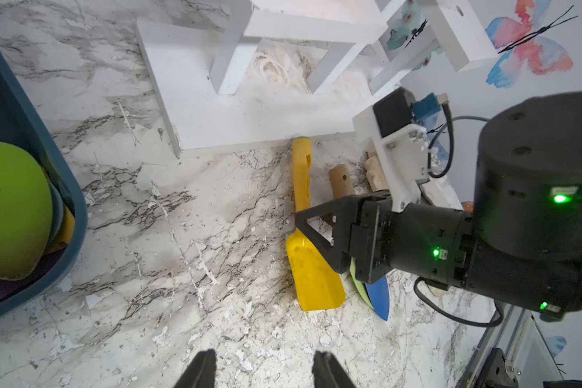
Query: Do I correct left or right to get aligned with the yellow shovel at (318,282)?
a. right b. left
Result: a. right
Query: What is the distance between the camera and the yellow shovel at (318,282)?
a. 6.3 in b. 4.1 in c. 9.9 in d. 15.4 in
Result: c. 9.9 in
